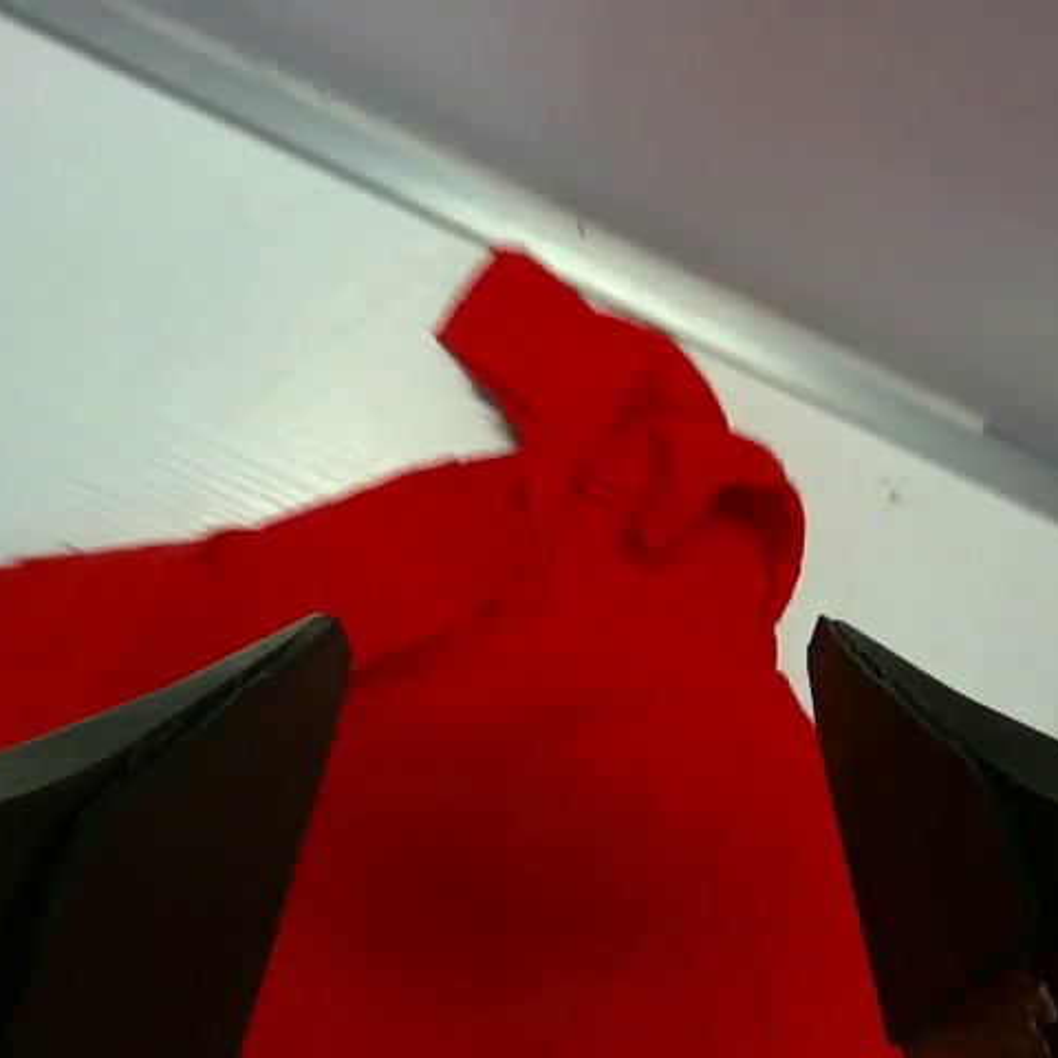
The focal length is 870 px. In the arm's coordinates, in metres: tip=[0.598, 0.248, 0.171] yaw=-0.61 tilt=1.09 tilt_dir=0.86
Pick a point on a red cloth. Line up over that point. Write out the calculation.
Red cloth: pixel (571, 854)
Spot straight below the gripper: (510, 675)
Error right in the image ~ 0.022 m
Error up in the image ~ -0.060 m
Image right, in the arm's axes = (cos(yaw), sin(yaw)) = (cos(-0.61), sin(-0.61)) = (0.820, -0.573)
Image up, in the arm's axes = (-sin(yaw), cos(yaw)) = (0.573, 0.820)
Move = error right * image right + error up * image up = 0.022 * (0.820, -0.573) + (-0.060) * (0.573, 0.820) = (-0.016, -0.062) m
Goal = tip + move = (0.598, 0.248) + (-0.016, -0.062) = (0.582, 0.186) m
Distance to move = sqrt((-0.016)**2 + (-0.062)**2) = 0.064 m
Already lined up (within 0.02 m)? 0.064 >= 0.02, so no
